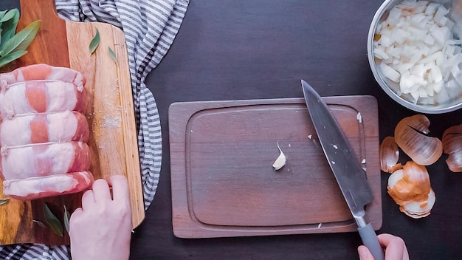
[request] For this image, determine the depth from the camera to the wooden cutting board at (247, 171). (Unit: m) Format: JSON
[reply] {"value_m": 0.938}
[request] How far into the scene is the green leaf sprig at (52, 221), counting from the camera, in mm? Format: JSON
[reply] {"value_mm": 901}
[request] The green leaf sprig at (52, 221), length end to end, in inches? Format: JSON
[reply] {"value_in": 1.9}
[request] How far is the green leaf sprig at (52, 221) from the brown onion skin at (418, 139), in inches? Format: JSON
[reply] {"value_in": 19.9}
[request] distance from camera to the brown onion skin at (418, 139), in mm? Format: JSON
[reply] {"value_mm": 951}
